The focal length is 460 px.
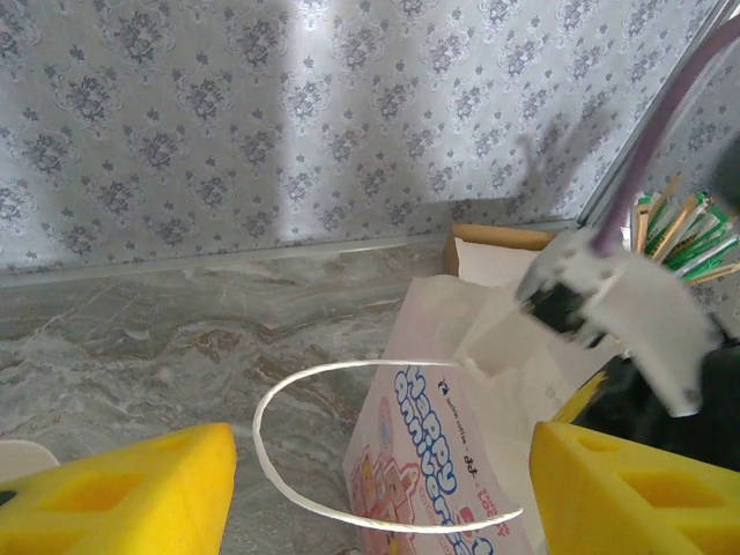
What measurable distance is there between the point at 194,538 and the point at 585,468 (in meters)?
0.065

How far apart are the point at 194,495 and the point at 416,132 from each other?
627 millimetres

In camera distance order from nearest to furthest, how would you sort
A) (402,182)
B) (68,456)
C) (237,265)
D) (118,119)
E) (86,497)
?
(86,497), (68,456), (118,119), (237,265), (402,182)

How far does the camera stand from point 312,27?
496 millimetres

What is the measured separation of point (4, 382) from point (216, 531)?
549mm

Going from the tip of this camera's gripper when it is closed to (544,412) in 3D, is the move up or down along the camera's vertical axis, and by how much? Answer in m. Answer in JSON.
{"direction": "down", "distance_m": 0.035}

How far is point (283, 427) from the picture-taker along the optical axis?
19.99 inches

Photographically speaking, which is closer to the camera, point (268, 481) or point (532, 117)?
point (268, 481)

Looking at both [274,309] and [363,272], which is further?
[363,272]

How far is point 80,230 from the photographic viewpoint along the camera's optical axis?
58.2 centimetres

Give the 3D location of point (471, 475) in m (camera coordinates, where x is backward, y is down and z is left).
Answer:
(-0.222, 0.097, -0.047)

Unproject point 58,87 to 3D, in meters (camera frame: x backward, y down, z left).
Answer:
(-0.457, -0.195, 0.323)

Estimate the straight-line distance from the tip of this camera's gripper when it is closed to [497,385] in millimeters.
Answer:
161

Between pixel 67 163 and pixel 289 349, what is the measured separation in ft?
1.104

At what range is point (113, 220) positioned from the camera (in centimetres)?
58.7

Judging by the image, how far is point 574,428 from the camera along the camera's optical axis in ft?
0.279

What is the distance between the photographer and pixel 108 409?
19.07 inches

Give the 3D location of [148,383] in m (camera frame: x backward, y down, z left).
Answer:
(-0.513, 0.120, 0.258)

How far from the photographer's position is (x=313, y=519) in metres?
0.449

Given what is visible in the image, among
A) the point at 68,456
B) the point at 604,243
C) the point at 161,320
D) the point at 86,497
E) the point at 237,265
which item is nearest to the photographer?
the point at 86,497

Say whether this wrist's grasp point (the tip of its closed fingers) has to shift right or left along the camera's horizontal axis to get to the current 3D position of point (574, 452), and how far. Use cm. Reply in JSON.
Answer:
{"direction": "right", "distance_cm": 3.1}

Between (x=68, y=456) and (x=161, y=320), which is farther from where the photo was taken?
(x=161, y=320)

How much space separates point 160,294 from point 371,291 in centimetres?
28.9

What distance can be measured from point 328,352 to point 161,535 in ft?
1.723

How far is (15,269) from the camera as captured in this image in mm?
590

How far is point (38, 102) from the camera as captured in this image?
461 millimetres

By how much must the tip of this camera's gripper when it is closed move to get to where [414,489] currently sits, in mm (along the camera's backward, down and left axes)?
(-184, 95, -23)
